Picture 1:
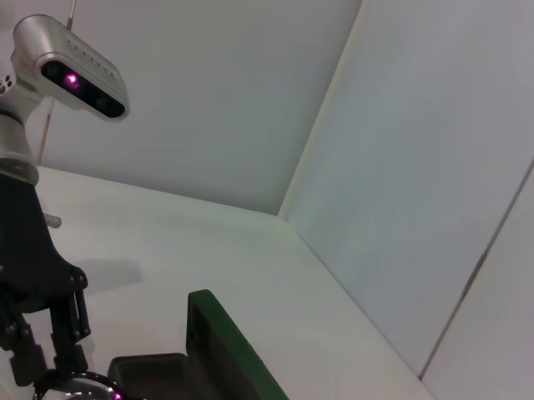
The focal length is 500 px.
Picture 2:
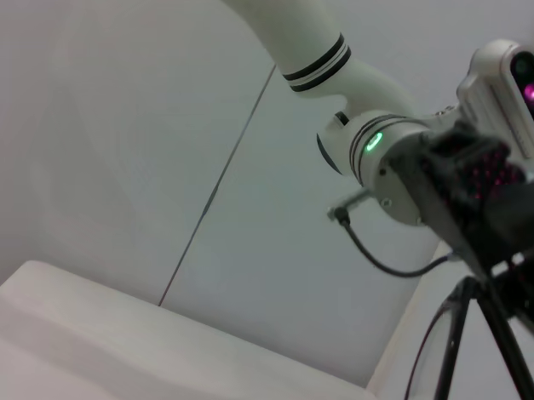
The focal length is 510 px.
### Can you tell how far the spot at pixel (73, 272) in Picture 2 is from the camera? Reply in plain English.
The spot at pixel (73, 272) in Picture 2 sits about 76.1 centimeters away.

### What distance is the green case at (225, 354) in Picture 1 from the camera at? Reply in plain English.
It's roughly 35.9 centimeters from the lens.

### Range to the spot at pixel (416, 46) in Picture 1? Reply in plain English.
The spot at pixel (416, 46) in Picture 1 sits about 64.6 centimeters away.

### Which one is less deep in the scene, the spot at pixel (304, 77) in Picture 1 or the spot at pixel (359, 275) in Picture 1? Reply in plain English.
the spot at pixel (359, 275) in Picture 1

